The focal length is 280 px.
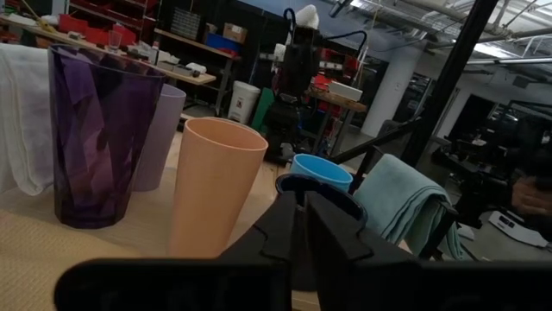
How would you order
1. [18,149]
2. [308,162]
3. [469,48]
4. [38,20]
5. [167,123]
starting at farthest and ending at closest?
[38,20]
[469,48]
[308,162]
[167,123]
[18,149]

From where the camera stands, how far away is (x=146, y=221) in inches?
11.83

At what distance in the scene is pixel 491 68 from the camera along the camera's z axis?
17.987 feet

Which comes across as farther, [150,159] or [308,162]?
[308,162]

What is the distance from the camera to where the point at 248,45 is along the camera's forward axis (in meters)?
5.758

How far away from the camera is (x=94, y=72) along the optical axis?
0.727 feet

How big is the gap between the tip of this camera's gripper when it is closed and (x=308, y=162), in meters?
0.298

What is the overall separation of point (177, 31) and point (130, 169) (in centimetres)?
599.6

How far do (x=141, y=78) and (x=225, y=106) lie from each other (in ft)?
18.776

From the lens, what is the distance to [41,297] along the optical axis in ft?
0.573

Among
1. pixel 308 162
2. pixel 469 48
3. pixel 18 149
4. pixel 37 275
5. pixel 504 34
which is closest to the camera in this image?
pixel 37 275

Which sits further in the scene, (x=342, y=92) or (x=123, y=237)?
(x=342, y=92)

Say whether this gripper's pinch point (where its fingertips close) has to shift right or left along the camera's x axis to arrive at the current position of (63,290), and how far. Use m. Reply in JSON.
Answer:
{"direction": "left", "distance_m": 0.037}

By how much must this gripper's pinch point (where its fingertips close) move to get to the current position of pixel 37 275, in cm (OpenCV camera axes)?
(-17.4, 6.0, 7.8)

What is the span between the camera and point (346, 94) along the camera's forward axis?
2728 mm

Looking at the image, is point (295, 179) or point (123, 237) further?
point (295, 179)

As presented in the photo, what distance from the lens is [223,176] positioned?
0.850 feet

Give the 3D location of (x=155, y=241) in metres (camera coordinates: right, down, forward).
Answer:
(-0.123, 0.083, 0.279)

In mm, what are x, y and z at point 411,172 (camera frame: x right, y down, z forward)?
(147, 15, 306)

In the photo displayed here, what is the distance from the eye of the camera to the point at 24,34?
7.887 feet

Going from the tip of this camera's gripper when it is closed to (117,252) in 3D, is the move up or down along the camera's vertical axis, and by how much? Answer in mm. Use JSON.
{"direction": "down", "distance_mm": 65}

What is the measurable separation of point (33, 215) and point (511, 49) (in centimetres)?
716.5

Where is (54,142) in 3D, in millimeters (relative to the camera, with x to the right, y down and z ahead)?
(-204, -15, 253)

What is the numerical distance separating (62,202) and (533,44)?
7.030m

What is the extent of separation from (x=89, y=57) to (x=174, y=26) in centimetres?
599.4

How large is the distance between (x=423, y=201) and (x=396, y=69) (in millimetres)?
6288

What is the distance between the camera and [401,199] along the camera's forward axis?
0.288 metres
